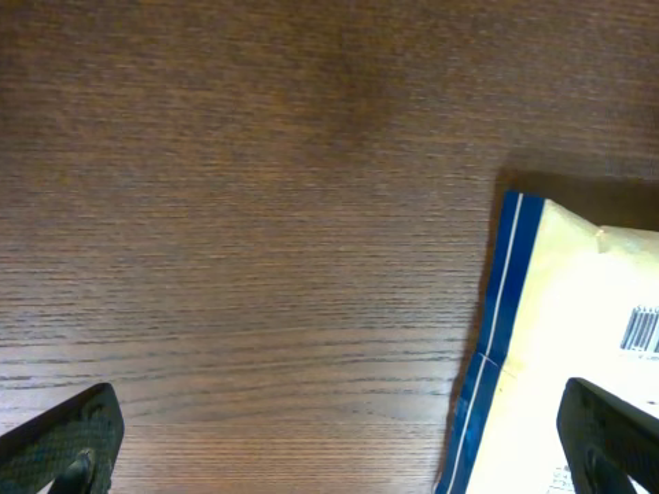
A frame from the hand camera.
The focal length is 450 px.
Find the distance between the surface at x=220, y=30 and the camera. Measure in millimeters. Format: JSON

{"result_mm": 122}

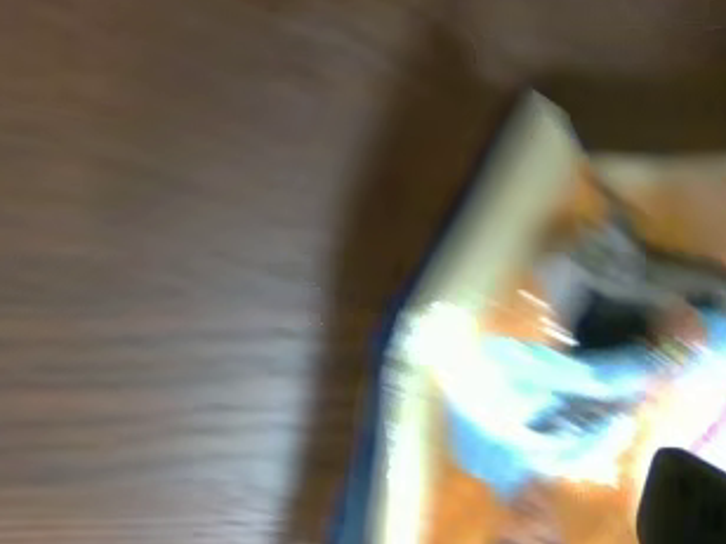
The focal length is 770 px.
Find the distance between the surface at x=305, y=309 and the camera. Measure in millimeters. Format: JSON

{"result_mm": 150}

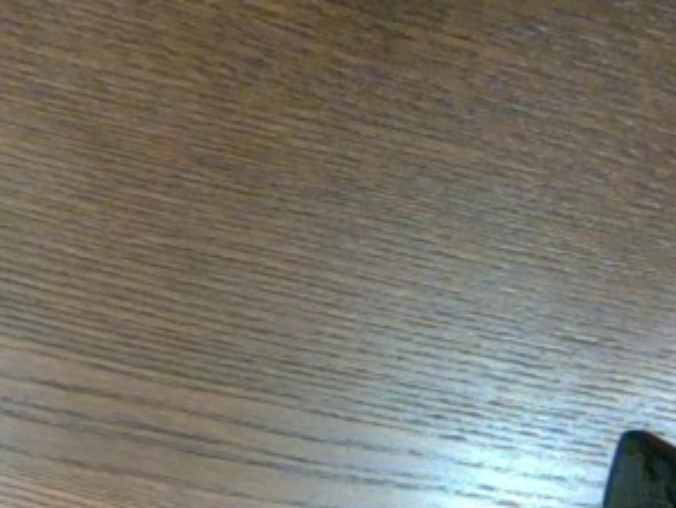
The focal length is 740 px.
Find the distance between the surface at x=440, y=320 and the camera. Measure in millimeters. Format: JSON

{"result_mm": 156}

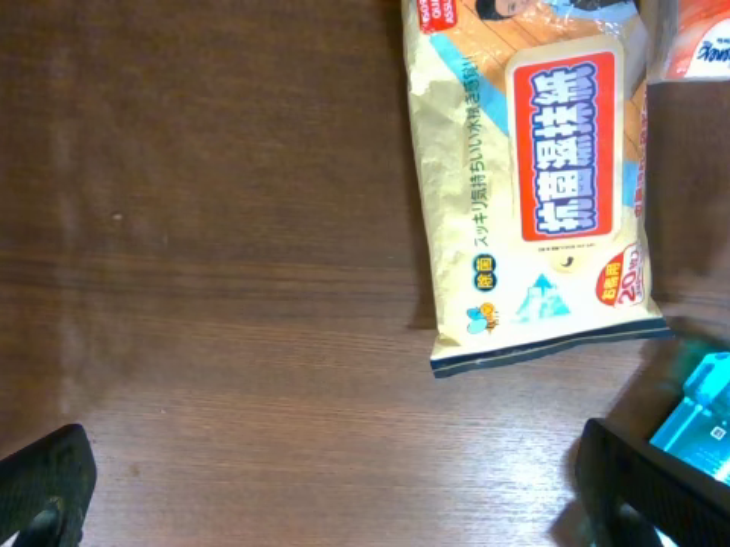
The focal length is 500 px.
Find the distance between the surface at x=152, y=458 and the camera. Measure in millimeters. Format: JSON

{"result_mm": 296}

